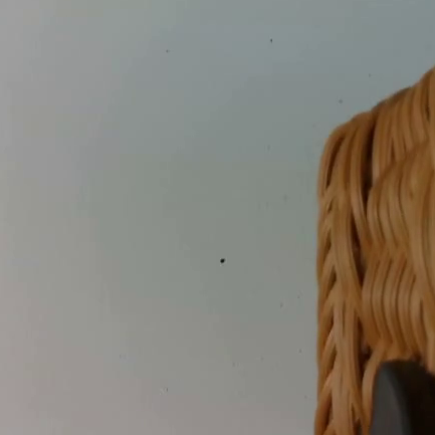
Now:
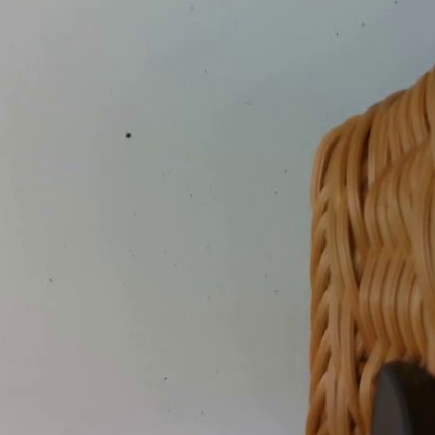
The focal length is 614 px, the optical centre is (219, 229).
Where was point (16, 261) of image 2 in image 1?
[141, 364]
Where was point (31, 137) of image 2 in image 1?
[147, 259]
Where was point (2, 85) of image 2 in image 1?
[122, 221]
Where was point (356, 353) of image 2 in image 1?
moved
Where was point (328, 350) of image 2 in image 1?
moved
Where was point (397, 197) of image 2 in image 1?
moved
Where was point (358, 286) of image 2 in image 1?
moved
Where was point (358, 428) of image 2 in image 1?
moved
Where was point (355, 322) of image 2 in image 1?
moved
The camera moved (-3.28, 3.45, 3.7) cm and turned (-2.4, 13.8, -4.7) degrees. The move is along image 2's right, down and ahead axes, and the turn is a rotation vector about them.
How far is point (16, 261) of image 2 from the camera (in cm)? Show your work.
In image 1: (141, 364)
Lens distortion: small
With the camera's turn undone = (141, 364) rotated by (2.4, -13.8, 4.7) degrees = (-26, 331)
Shift in y = 331 - 261 = 70 px
Pixels from centre = 331 - 229 = 102 px
Depth = (focal length * move down - pixels from centre * move ahead) / shift = (614 * 3.45 - 102 * 3.7) / 70 = (2118.3 - 377.4) / 70 = 1740.9 / 70 = 24.9 cm
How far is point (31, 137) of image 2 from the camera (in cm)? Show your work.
In image 1: (147, 259)
Lens distortion: small
With the camera's turn undone = (147, 259) rotated by (2.4, -13.8, 4.7) degrees = (-11, 222)
Shift in y = 222 - 137 = 85 px
Pixels from centre = 222 - 229 = -7 px
Depth = (focal length * move down - pixels from centre * move ahead) / shift = (614 * 3.45 - (-7) * 3.7) / 85 = (2118.3 - (-25.9)) / 85 = 2144.2 / 85 = 25.2 cm
